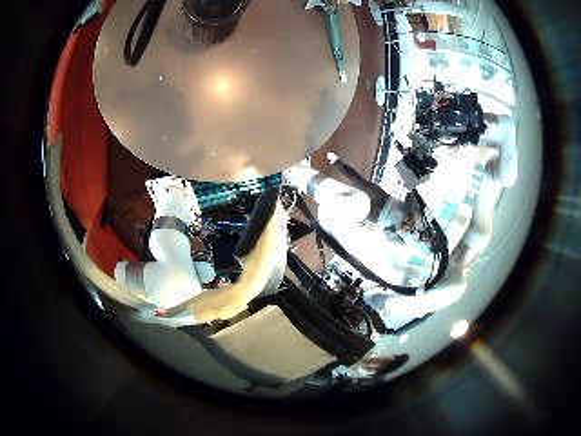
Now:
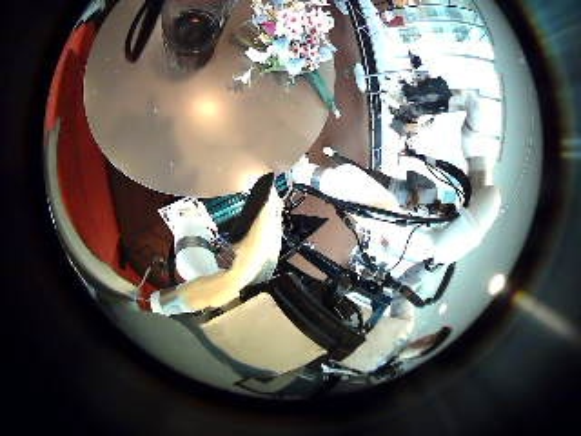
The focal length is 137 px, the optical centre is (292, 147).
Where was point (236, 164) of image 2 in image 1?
[234, 152]
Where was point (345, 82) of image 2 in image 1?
[364, 93]
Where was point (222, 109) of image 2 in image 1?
[231, 92]
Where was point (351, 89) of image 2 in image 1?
[368, 101]
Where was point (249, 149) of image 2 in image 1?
[251, 140]
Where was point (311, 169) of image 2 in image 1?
[310, 174]
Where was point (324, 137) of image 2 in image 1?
[332, 142]
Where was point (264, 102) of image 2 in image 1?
[278, 94]
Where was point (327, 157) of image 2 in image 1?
[329, 163]
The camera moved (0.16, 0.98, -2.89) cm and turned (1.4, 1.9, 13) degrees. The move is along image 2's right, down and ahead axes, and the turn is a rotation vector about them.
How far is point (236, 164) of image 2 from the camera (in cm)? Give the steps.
Match in image 1: (234, 152)
Lens distortion: small
Corrected for the turn = (234, 152) rotated by (-1.4, -1.9, -13) degrees = (232, 169)
Parallax in y = 169 − 164 = 5 px, too small to triangulate
Depth by eye ≈ 35.1 cm
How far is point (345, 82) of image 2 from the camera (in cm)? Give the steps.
Match in image 1: (364, 93)
Lens distortion: too large to triangulate
Depth by eye ≈ 211.2 cm
